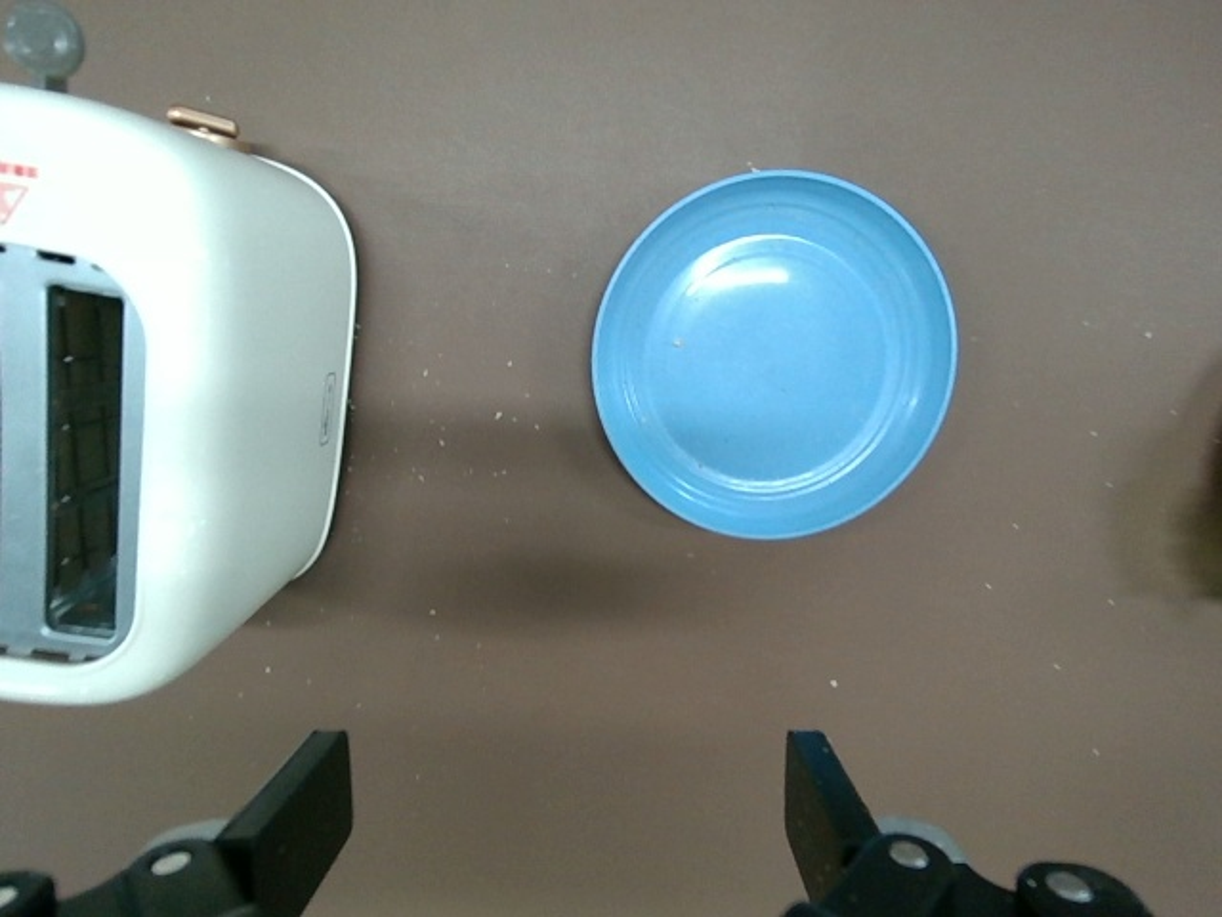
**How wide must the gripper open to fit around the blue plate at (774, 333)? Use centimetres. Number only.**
19.7

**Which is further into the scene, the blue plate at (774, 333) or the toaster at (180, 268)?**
blue plate

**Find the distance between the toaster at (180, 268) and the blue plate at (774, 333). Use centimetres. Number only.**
28.8

